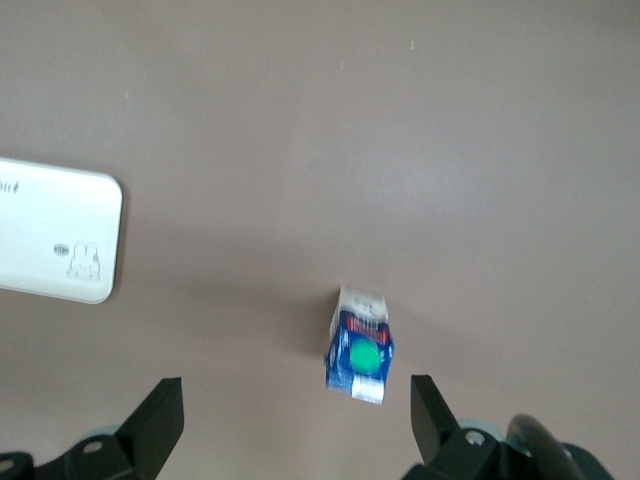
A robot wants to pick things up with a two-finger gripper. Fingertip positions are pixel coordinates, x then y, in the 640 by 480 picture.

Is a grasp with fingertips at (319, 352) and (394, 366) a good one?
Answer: Yes

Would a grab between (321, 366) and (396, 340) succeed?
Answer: Yes

